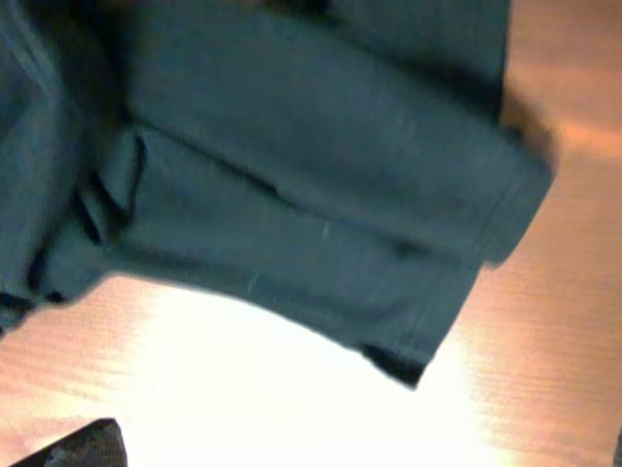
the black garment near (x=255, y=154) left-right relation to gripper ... left
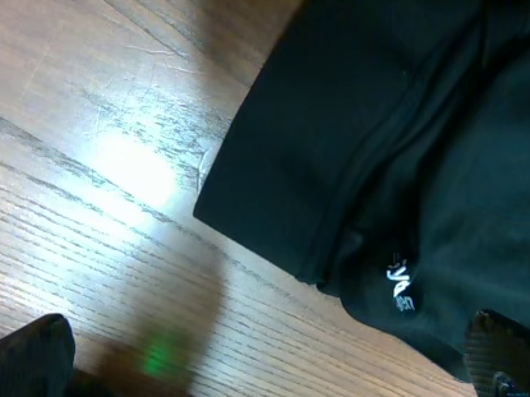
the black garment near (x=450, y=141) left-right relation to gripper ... right
